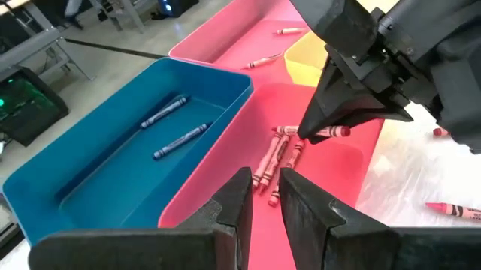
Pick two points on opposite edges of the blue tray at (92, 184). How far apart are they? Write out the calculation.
Actual span ≈ 25.3 cm
Edges: (30, 242), (243, 75)
Span in pixels = sqrt((243 - 30)^2 + (242 - 75)^2) = 271 px
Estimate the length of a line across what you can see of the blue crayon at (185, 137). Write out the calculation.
Actual span ≈ 8.7 cm
Edges: (153, 157), (211, 123)
Span in pixels = sqrt((211 - 153)^2 + (157 - 123)^2) = 67 px
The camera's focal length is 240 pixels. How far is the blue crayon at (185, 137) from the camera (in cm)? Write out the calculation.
Depth = focal length * actual span / span in pixels = 240 * 8.7 / 67 = 31.2 cm
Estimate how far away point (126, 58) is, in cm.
256.3
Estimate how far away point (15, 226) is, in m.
0.291
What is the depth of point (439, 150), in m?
0.240
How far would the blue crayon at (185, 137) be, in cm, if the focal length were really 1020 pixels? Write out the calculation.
Depth = focal length * actual span / span in pixels = 1020 * 8.7 / 67 = 132.4 cm
